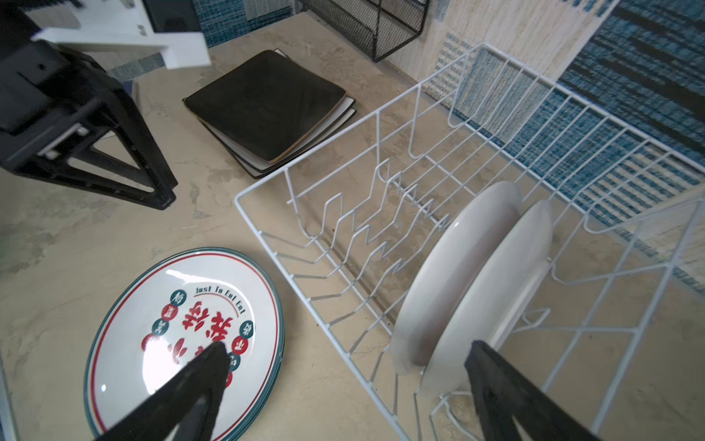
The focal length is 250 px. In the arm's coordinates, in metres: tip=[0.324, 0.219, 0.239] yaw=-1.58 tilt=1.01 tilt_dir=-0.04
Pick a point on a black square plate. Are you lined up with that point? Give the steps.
Black square plate: pixel (267, 103)
Where the gripper would land if lowered vertically: (336, 371)
Offset right in the picture ≈ -0.123 m
Offset up in the picture ≈ 0.369 m
Picture right, in the arm's axes = (cos(yaw), sin(yaw)) = (cos(-1.58), sin(-1.58)) = (-0.009, -1.000)
Picture up, in the arm's axes = (-sin(yaw), cos(yaw)) = (1.000, -0.009)
Move = offset right × picture right + offset up × picture up = -0.123 × (-0.009, -1.000) + 0.369 × (1.000, -0.009) = (0.370, 0.120) m
New position = tip + move = (0.324, 0.219) + (0.370, 0.120) = (0.694, 0.339) m
Distance to move = √(0.370² + 0.120²) = 0.389 m
Lined up (within 0.02 m)? 0.389 ≥ 0.02, so no
